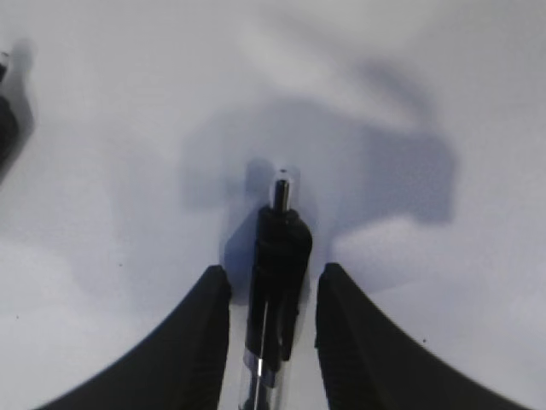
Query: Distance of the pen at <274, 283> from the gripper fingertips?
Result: Around 0.4 cm to the pen at <274, 283>.
